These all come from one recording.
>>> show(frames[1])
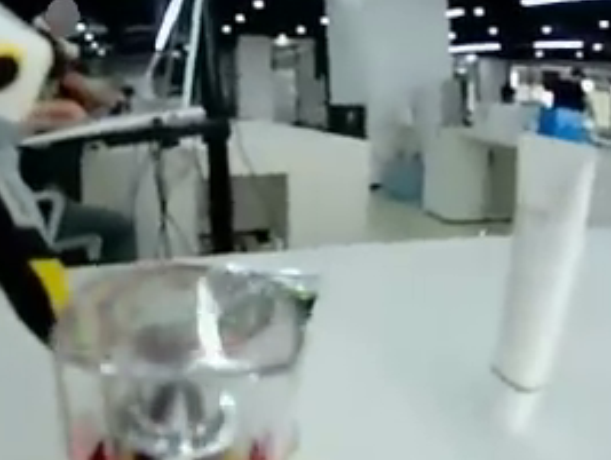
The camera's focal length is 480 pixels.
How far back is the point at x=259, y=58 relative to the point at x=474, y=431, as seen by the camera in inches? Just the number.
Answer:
191.0
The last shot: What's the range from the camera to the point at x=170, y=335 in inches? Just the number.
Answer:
2.8
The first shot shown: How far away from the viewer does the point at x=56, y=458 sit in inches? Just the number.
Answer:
9.0
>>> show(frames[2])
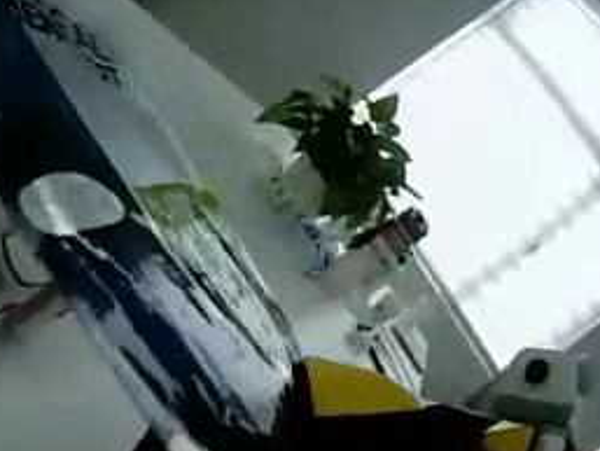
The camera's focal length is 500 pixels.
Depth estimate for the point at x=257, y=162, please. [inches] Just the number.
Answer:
49.1
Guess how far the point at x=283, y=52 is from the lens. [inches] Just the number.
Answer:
105.3
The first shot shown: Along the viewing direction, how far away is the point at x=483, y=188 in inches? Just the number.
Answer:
144.3
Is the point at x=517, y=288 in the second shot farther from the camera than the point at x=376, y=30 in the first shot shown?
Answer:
no
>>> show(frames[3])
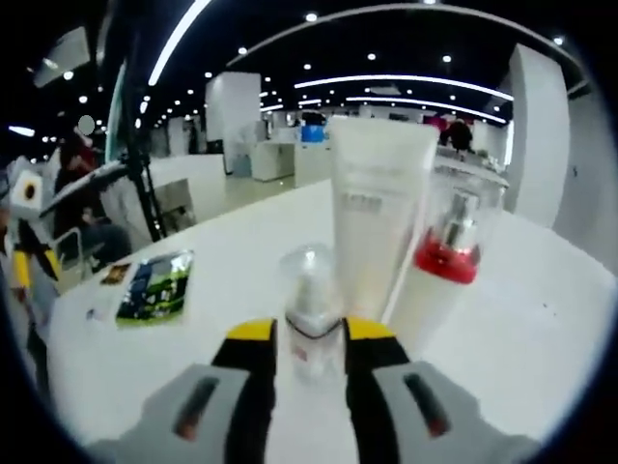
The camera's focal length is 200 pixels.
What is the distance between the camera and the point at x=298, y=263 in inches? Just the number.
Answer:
11.3
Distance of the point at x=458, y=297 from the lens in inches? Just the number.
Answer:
3.1
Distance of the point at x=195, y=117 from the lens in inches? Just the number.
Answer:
153.1
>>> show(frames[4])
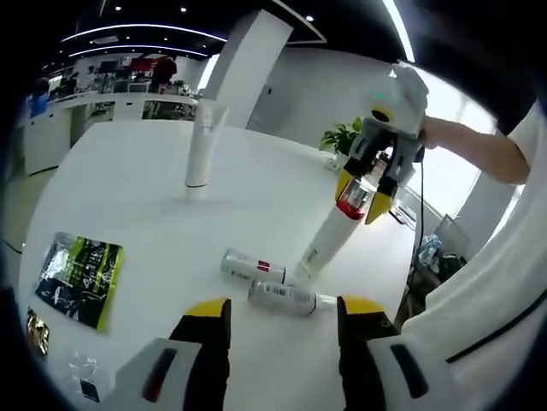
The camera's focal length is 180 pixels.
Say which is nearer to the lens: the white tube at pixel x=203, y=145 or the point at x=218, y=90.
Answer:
white tube at pixel x=203, y=145
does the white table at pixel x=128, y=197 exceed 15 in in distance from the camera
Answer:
no
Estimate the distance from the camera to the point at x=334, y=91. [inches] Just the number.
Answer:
87.1
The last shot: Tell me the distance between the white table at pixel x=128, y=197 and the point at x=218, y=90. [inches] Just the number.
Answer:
102.1
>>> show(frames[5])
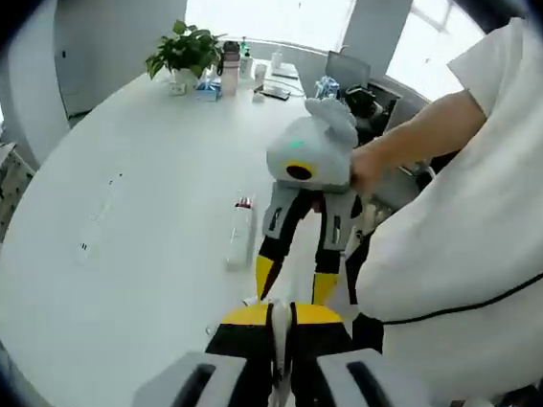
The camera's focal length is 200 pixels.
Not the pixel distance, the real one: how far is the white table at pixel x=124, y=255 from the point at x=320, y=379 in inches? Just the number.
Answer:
16.7
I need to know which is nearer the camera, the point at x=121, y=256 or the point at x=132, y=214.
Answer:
point at x=121, y=256
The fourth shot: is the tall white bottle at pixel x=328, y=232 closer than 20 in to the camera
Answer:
yes
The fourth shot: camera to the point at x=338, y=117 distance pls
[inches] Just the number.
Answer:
90.0
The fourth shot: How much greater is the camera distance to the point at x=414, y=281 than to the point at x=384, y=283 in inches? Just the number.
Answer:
39.0
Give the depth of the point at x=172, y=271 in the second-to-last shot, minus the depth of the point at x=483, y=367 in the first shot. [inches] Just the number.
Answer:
-7.0
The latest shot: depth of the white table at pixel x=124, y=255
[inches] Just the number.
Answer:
12.7
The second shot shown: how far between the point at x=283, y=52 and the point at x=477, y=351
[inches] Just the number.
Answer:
76.0
